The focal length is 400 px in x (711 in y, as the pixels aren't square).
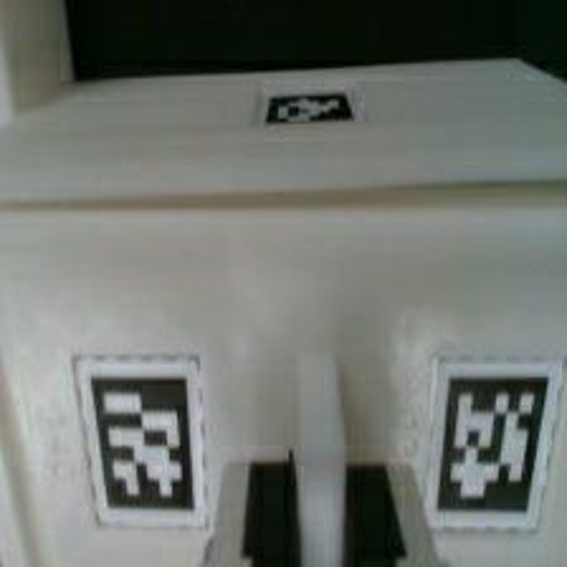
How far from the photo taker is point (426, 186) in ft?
0.242

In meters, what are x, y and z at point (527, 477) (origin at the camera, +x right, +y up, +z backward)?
(0.052, -0.024, -0.086)

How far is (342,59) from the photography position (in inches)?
4.76

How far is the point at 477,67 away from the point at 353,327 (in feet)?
0.254

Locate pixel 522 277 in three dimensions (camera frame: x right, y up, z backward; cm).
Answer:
(4.4, 0.0, -7.6)

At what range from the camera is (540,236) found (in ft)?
0.242

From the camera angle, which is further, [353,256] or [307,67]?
[307,67]

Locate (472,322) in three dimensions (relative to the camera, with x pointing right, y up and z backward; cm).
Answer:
(3.6, -0.5, -7.9)

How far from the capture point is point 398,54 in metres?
0.120

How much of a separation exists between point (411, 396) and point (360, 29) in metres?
0.070

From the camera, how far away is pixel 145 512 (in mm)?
91

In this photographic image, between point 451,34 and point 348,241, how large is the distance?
6.9cm

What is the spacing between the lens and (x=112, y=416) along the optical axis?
0.080m

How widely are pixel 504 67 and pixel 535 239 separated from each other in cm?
5.8

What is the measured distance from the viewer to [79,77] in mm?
125

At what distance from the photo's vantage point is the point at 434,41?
119 millimetres

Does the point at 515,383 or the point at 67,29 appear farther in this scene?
the point at 67,29

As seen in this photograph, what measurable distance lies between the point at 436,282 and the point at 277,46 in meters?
0.067

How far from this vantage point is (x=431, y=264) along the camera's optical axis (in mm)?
76

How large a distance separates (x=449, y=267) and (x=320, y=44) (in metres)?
0.062
